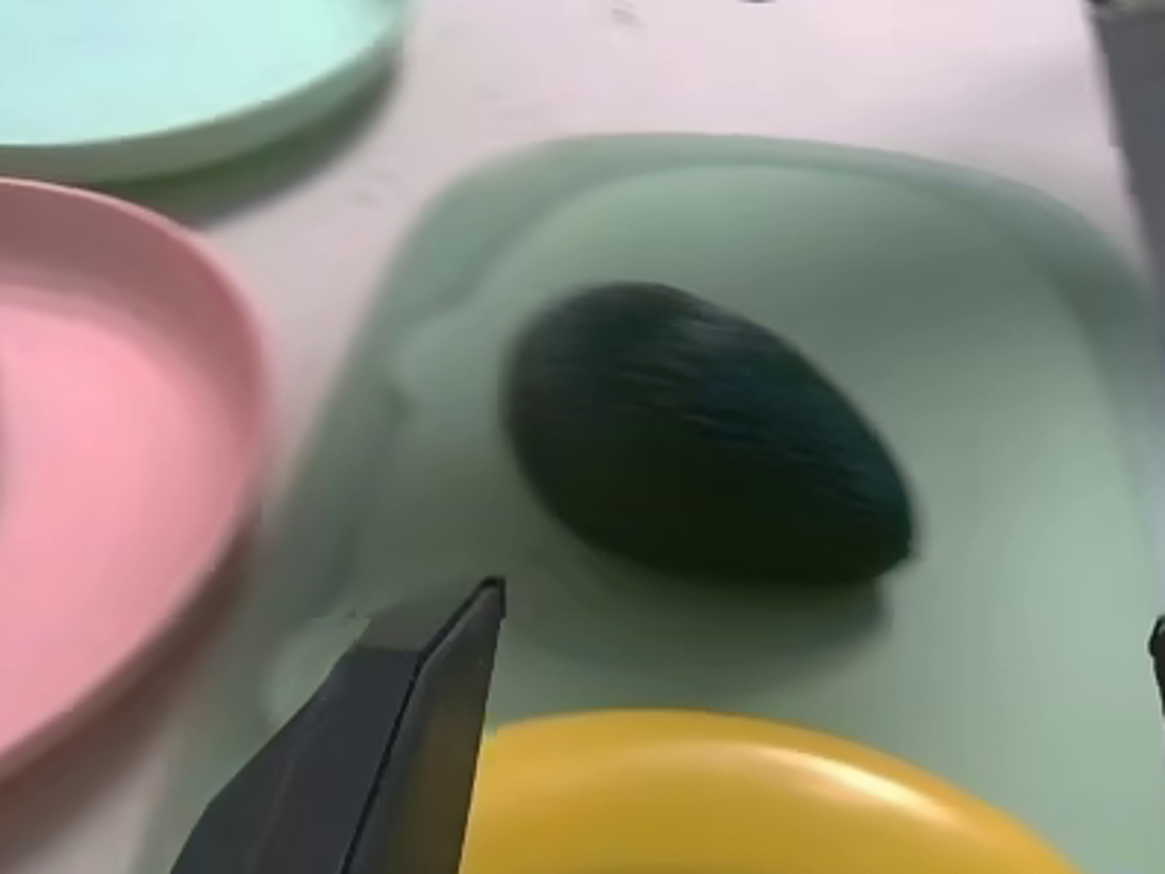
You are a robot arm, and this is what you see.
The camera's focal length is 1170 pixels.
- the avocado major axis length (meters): 0.078
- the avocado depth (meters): 0.199
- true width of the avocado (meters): 0.048
